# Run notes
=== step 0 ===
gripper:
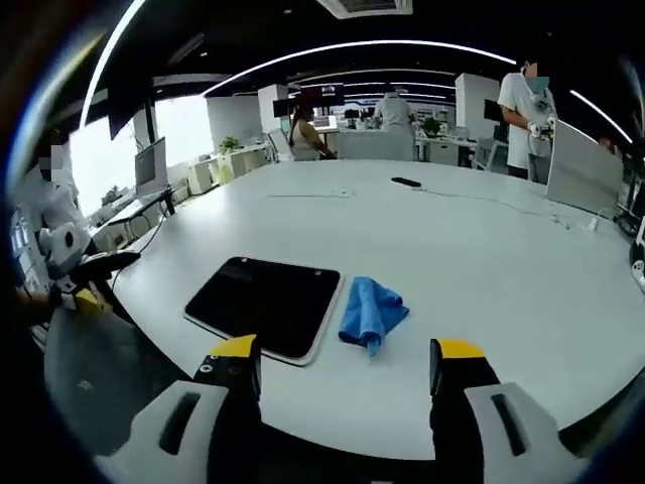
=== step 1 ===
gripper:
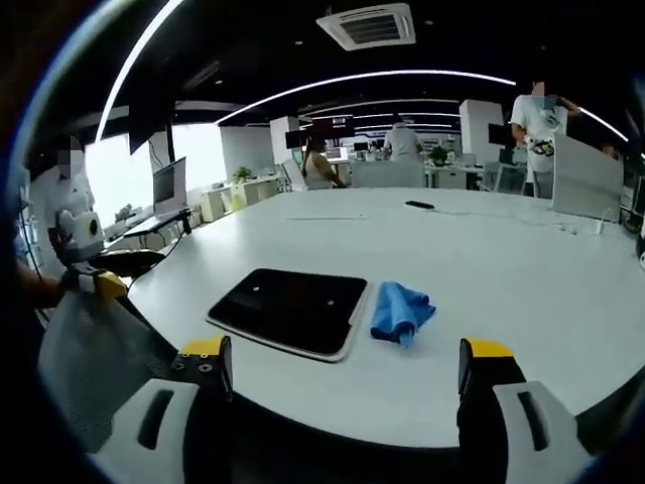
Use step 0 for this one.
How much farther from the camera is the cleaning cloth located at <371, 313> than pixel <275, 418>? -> 7.8 cm
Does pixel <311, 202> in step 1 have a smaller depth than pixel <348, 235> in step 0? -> no
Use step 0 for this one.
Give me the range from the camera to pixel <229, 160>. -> 359.0 cm
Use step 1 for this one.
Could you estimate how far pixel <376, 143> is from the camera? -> 491.6 cm
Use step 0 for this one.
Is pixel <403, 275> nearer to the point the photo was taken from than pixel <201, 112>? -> yes
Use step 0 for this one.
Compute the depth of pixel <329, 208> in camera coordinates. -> 55.9 cm
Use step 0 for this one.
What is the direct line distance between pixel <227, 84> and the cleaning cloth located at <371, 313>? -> 621.3 cm
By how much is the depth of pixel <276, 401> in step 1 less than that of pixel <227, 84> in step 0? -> 365.0 cm
